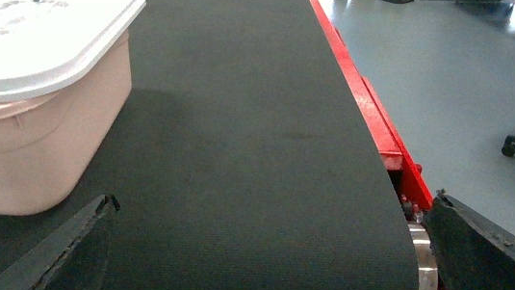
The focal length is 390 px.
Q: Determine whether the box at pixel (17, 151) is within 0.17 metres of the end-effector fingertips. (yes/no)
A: No.
